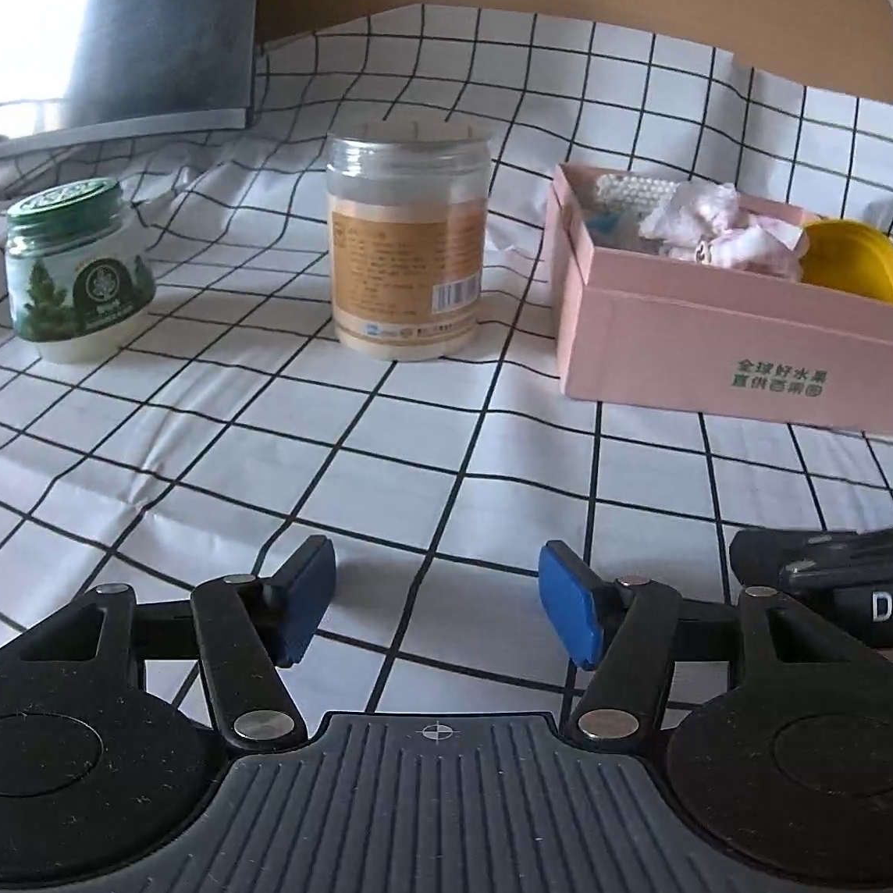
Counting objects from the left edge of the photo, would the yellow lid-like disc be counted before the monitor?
no
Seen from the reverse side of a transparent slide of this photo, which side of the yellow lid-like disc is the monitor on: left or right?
right
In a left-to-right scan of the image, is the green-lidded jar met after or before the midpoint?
before
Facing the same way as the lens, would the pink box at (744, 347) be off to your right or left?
right
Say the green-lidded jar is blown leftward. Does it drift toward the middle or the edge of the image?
the edge
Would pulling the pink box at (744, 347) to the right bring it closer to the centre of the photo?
no
